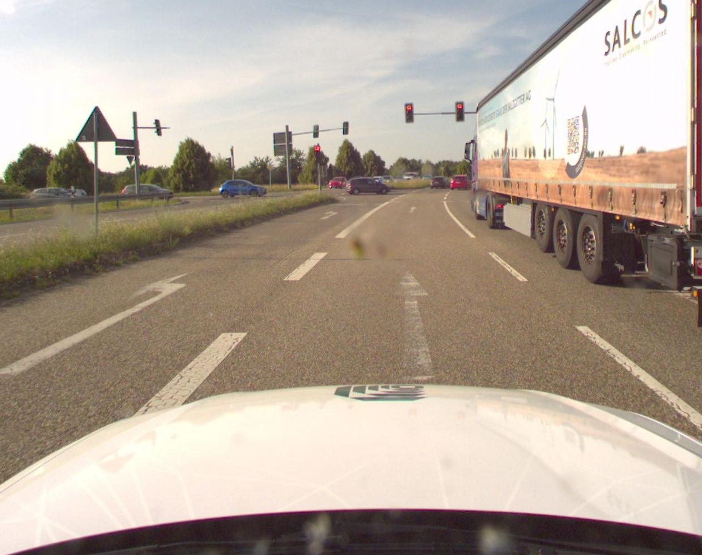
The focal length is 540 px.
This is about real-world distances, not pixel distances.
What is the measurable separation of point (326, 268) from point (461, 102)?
31.4 m

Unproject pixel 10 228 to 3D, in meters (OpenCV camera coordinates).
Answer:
(-11.27, -1.67, 18.57)

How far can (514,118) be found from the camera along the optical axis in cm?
1174

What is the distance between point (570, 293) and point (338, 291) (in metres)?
3.04

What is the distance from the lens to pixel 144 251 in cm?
1144

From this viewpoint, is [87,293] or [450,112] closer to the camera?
[87,293]

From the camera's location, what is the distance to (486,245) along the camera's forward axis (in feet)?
40.1

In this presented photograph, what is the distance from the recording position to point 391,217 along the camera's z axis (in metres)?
20.9

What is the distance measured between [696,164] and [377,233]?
10706 mm

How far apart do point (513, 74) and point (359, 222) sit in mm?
8425

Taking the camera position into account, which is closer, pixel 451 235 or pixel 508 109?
pixel 508 109

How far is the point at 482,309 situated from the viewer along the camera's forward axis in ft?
21.3

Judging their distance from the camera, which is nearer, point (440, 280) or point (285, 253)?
point (440, 280)

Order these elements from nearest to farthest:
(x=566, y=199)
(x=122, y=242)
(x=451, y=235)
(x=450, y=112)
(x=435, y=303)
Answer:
1. (x=435, y=303)
2. (x=566, y=199)
3. (x=122, y=242)
4. (x=451, y=235)
5. (x=450, y=112)

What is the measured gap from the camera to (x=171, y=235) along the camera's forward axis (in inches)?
518

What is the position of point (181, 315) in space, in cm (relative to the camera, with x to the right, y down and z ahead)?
(-190, 39, 639)

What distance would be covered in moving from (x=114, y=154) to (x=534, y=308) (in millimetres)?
43076

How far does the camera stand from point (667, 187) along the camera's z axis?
5.29 meters

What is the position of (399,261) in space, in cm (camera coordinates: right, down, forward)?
(91, -31, 1011)

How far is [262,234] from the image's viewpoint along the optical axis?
1529 centimetres

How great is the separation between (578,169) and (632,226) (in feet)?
4.78

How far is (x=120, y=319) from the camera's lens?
20.7 feet

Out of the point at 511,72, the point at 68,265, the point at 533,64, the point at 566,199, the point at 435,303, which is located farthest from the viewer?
the point at 511,72
